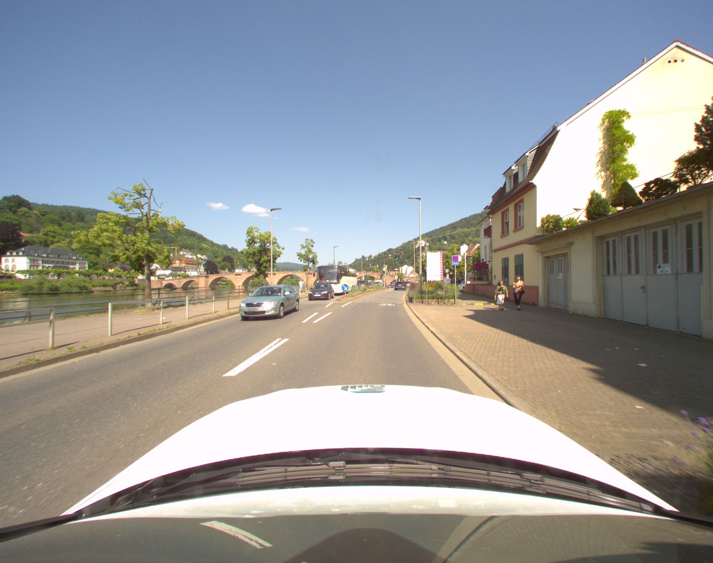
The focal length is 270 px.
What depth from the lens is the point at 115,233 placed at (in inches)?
463

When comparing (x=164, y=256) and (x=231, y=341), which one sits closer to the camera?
(x=231, y=341)

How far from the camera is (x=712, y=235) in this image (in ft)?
21.2

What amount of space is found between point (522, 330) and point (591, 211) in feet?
23.1

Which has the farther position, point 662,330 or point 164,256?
point 164,256

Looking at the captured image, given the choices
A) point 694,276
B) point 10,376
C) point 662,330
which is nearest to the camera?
point 10,376

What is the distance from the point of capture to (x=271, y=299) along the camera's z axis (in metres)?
11.6

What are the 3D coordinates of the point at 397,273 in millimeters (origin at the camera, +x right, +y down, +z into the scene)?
(11727, -2270, 77480)

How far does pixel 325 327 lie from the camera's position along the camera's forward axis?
898cm

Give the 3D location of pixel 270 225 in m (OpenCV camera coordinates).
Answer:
(-6.46, -4.17, 20.73)

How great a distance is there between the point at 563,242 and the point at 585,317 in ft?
13.9

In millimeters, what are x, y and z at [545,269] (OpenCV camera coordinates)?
(10261, -640, 14779)

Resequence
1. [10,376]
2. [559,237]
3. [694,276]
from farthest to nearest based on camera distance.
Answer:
[559,237] → [694,276] → [10,376]

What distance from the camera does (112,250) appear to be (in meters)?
13.1

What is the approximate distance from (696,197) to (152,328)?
51.7 feet

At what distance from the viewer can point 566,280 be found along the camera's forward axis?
13.1m

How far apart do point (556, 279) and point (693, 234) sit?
715 cm

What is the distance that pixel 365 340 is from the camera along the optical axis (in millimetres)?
6935

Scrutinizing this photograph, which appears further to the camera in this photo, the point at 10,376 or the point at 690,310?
the point at 690,310

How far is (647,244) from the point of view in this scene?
27.9 ft

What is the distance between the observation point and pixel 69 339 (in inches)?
285

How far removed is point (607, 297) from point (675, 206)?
4.05 meters

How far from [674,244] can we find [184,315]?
56.9ft
